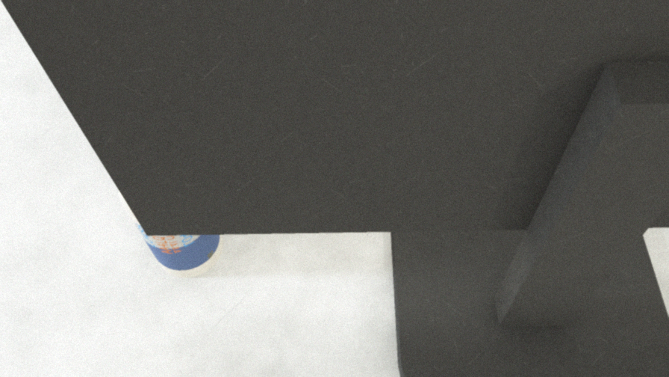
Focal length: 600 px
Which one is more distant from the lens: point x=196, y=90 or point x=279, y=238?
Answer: point x=279, y=238
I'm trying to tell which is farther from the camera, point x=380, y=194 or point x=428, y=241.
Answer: point x=428, y=241
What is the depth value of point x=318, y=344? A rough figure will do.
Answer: 491 millimeters
